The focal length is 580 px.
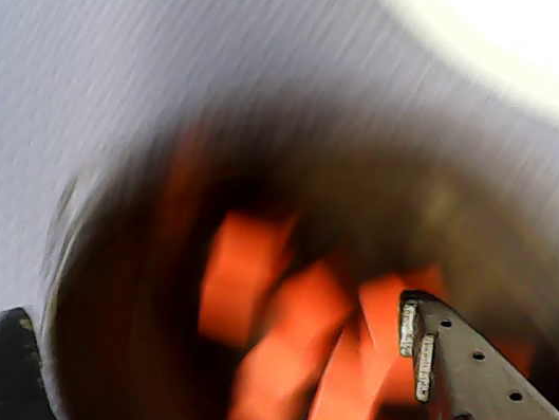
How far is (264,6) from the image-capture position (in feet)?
0.632

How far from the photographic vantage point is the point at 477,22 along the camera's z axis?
181mm

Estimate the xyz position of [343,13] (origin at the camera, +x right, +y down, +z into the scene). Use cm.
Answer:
(2.2, -6.8, 19.1)

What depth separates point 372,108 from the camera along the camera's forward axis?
19.8 cm

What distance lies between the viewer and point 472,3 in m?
0.179

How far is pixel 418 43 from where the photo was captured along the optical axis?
0.190m

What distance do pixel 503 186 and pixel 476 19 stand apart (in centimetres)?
5.9

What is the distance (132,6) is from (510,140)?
0.486 feet

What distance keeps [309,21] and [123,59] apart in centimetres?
7.4

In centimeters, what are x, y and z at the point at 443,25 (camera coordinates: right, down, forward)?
(5.6, -6.3, 18.6)

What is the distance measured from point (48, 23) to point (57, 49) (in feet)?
0.042

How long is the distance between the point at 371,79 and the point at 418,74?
1.7cm

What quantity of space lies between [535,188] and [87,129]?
17.3cm

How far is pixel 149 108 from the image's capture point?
0.700ft

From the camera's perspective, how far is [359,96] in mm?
198

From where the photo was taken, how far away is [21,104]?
0.746 ft

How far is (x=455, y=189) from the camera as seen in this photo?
196 mm

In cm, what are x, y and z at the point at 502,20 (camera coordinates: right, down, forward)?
(7.5, -6.4, 17.6)
